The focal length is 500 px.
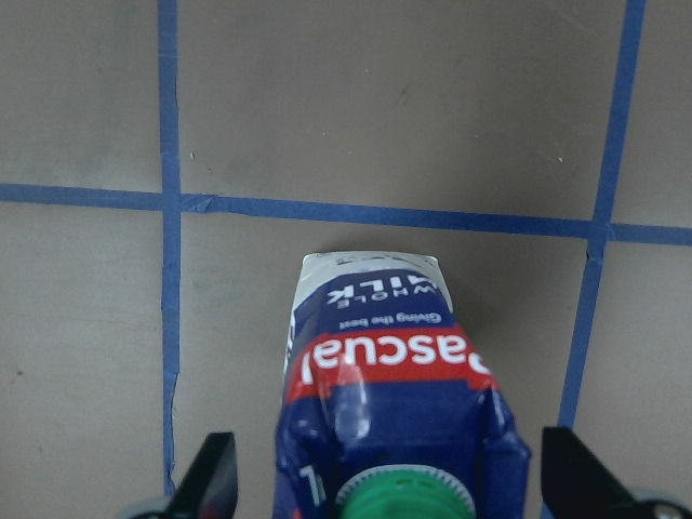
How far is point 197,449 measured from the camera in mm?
310

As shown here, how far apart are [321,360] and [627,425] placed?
0.263 m

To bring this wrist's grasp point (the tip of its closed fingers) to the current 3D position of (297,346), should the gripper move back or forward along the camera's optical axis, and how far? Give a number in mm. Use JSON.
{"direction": "back", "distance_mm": 19}

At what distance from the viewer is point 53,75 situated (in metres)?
0.263

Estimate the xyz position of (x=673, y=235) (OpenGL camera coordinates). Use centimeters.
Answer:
(17.8, 1.2, -27.6)

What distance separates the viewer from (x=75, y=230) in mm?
281

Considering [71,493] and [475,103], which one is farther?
[71,493]

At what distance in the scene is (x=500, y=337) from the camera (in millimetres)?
291

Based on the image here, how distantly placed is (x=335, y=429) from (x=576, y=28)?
0.242m

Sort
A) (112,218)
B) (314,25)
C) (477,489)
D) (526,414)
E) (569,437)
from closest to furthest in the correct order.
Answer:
(477,489)
(569,437)
(314,25)
(112,218)
(526,414)

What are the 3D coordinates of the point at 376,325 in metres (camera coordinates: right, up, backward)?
(0.006, -0.018, -0.128)

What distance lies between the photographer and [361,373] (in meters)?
0.117

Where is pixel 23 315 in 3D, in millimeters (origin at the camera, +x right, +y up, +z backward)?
(-194, -35, -293)

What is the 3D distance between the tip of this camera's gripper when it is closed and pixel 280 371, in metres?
0.149

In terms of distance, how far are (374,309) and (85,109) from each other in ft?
0.717

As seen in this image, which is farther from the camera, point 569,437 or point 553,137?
point 553,137

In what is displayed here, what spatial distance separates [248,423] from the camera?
30.6 centimetres

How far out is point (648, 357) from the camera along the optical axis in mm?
292

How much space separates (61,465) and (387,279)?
280 millimetres

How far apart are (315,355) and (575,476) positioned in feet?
0.232

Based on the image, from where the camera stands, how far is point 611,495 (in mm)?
110

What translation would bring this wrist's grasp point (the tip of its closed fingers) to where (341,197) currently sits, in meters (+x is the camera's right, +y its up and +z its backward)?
(-0.017, 0.092, -0.115)

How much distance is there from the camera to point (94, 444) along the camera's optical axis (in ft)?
1.020

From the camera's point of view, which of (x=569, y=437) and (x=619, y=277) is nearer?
(x=569, y=437)

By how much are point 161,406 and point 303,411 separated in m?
0.226

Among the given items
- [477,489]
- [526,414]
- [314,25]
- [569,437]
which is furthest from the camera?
[526,414]

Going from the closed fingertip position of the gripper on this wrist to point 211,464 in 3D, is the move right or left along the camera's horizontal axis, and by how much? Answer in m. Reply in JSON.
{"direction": "left", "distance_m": 0.046}
